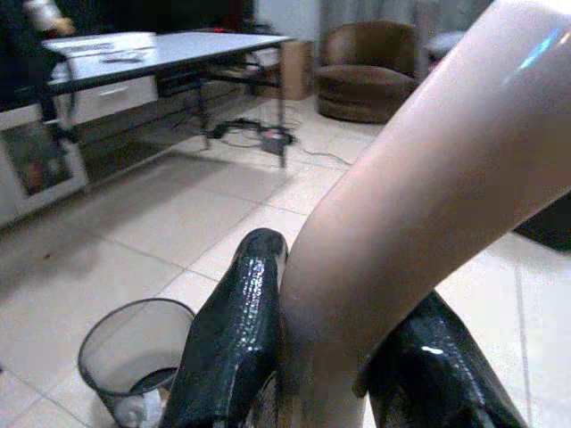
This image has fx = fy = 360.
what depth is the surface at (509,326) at 0.953 m.
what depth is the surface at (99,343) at 0.724 m.
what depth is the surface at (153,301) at 0.765 m.
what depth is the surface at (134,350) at 0.806 m.
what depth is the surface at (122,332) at 0.761 m.
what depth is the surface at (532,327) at 0.948 m.
